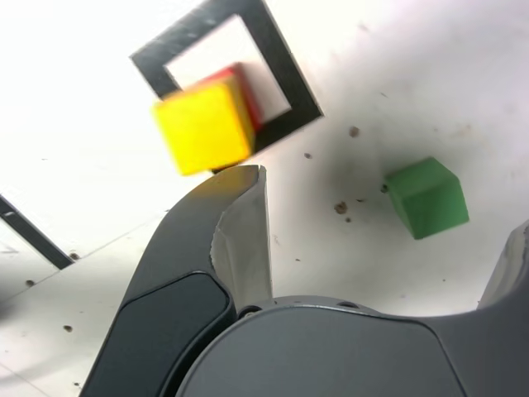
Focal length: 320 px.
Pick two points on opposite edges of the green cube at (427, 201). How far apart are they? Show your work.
True size ≈ 5.6 cm
Edges: (412, 165), (440, 232)
Size in pixels = √((440 - 412)² + (232 - 165)²) = 73 px
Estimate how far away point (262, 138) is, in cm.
24.8
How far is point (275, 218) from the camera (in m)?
0.280
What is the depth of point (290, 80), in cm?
22.8
